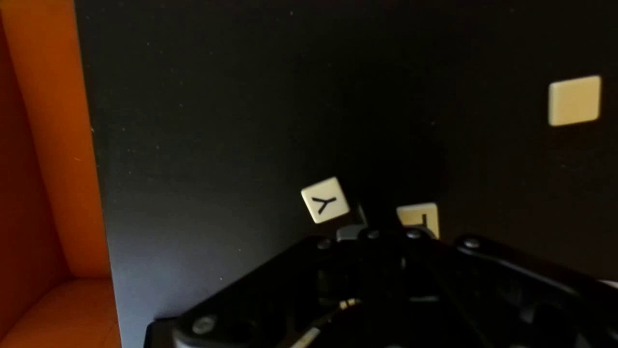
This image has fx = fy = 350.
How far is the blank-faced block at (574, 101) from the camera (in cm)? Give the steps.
Actual span ~ 2.0 cm
Opposite edges: (571, 79), (578, 123)
Span in the image = sqrt((578 - 571)**2 + (123 - 79)**2) = 45 px
Depth = focal length * actual span / span in the image = 350 * 2.0 / 45 = 15.6 cm
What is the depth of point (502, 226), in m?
0.18
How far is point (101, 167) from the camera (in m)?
0.18
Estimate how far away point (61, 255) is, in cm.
75.2
